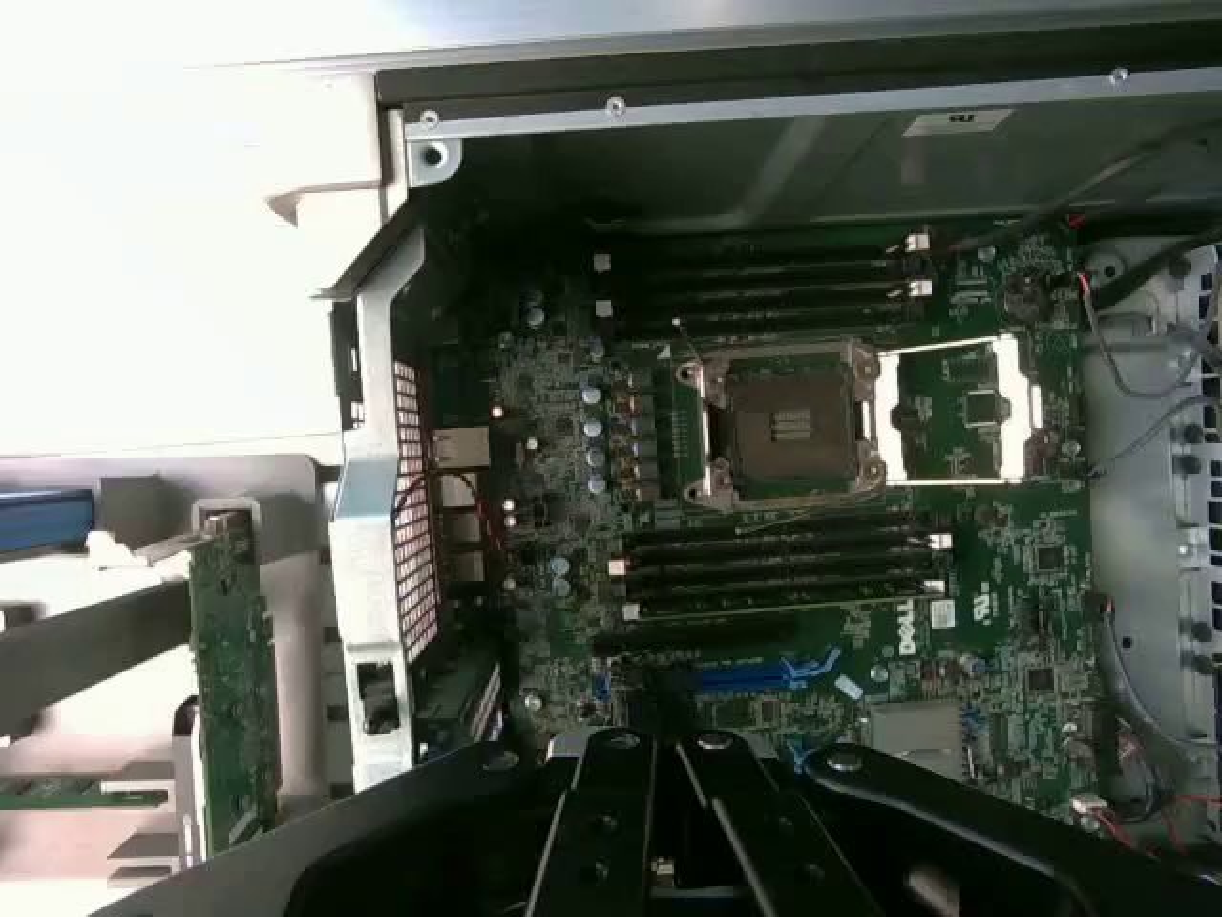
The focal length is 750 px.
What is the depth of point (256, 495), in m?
0.365
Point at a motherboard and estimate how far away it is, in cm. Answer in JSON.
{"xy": [766, 472], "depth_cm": 35.1}
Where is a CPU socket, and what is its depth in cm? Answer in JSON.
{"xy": [787, 421], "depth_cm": 35.1}
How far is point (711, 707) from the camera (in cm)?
35.6
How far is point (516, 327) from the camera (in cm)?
34.9
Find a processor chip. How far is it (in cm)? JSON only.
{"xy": [923, 734], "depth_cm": 35.3}
